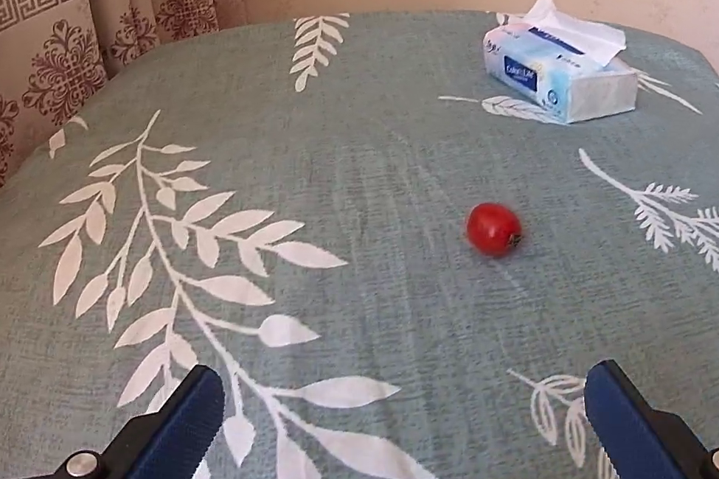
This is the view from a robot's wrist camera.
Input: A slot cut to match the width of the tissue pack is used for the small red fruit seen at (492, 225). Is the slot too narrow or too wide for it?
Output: too wide
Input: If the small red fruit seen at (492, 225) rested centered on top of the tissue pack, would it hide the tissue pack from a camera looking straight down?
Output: no
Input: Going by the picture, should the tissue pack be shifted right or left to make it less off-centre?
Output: left
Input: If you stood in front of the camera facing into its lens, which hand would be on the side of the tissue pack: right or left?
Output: left
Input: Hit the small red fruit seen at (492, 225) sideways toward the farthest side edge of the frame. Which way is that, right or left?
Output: left
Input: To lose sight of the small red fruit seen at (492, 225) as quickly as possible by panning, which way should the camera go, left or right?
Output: left
